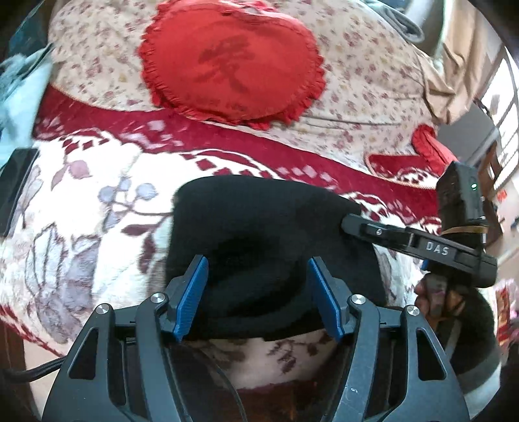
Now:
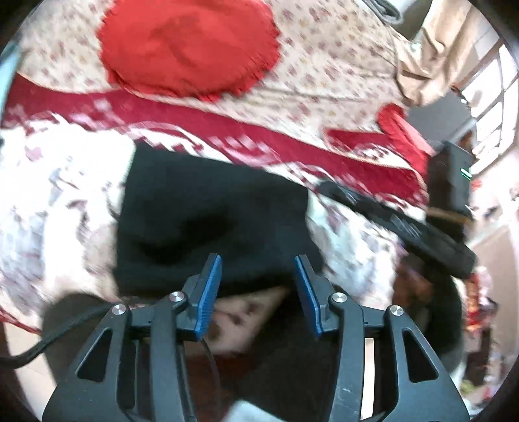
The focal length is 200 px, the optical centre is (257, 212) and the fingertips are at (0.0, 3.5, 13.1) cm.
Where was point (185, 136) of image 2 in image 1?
[251, 162]
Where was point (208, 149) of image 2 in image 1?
[274, 176]
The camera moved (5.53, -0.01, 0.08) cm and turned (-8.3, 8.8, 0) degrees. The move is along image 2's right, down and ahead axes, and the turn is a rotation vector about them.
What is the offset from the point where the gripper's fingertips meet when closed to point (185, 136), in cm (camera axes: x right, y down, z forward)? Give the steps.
Same point in image 1: (251, 162)
Lens distortion: too large to triangulate
Depth: about 27.1 cm
Right of the camera: about -10.8 cm
Down from the camera: about -11.5 cm
From the fingertips = (right, down, depth) - fingertips = (-10.8, -11.5, 27.1) - (0.0, 3.5, 13.1) = (-10.8, -15.0, 14.0) cm
Between the fingers? no
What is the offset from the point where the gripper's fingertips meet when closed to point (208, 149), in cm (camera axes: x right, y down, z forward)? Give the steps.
Same point in image 1: (274, 176)
Lens distortion: too large to triangulate
Depth: about 27.9 cm
Right of the camera: about -7.3 cm
Down from the camera: about -9.3 cm
From the fingertips = (right, down, depth) - fingertips = (-7.3, -9.3, 27.9) - (0.0, 3.5, 13.1) = (-7.3, -12.8, 14.8) cm
Between the fingers? no
